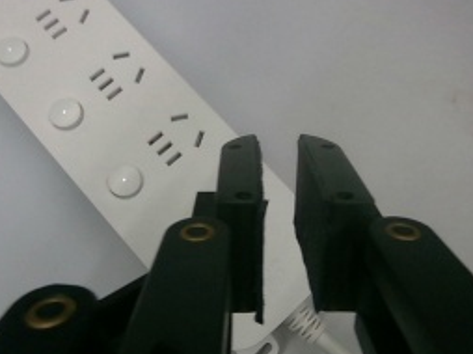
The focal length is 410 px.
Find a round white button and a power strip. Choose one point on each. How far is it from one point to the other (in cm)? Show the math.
Round white button: pixel (125, 181), depth ≈ 17.3 cm
Power strip: pixel (125, 125), depth ≈ 18.1 cm
Gap in the image plane ≈ 2.5 cm
Depth gap = 18.1 - 17.3 = 0.8 cm
Total distance = √(gap in the image plane² + depth gap²) = √(2.5² + 0.8²) = 2.6 cm
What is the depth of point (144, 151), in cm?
17.8
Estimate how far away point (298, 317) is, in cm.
17.3
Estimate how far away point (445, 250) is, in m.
0.071
